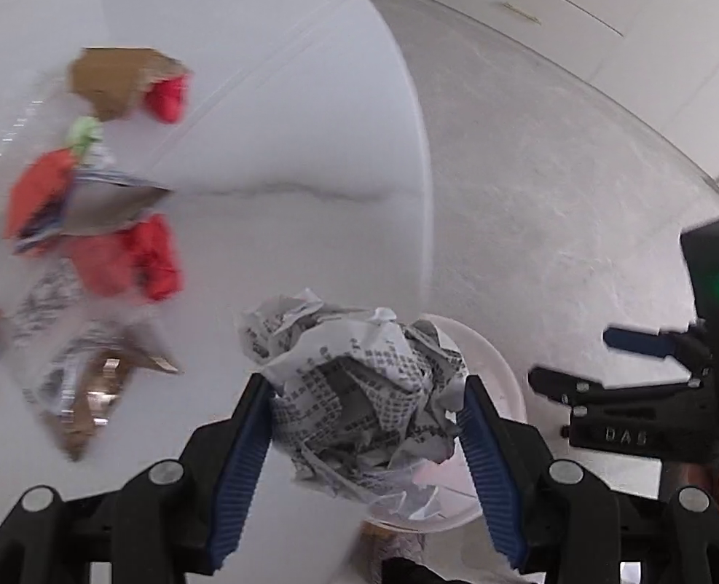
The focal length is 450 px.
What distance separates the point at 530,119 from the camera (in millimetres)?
1469

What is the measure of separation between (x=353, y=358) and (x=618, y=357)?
1.31 meters

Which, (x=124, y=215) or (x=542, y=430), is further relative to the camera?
(x=542, y=430)

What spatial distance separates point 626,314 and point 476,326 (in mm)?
538

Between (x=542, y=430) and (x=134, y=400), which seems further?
(x=542, y=430)

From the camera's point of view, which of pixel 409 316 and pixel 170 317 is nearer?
pixel 170 317

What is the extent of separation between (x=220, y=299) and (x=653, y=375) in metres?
1.36

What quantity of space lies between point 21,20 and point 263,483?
1.796ft

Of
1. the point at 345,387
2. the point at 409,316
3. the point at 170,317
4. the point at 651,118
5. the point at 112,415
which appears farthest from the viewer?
the point at 651,118

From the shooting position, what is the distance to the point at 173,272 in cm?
24.4

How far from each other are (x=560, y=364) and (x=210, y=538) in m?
1.21

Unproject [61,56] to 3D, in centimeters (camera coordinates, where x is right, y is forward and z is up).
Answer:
(-29.0, 32.0, 22.6)

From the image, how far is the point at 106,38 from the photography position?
1.102 feet

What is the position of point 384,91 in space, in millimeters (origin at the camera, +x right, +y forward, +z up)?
(21, 354, 170)

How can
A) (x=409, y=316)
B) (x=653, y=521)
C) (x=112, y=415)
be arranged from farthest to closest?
(x=409, y=316), (x=112, y=415), (x=653, y=521)

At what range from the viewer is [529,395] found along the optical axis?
107.4 cm

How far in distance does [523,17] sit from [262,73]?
1.68 metres

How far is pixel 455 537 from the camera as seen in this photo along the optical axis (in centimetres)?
91.3

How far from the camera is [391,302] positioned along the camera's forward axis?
0.28 m

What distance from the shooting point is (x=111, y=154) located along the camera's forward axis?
0.944 ft

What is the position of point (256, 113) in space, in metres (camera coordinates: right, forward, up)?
(-0.080, 0.322, 0.138)

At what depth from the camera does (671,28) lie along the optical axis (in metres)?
1.18

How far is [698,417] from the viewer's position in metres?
0.15
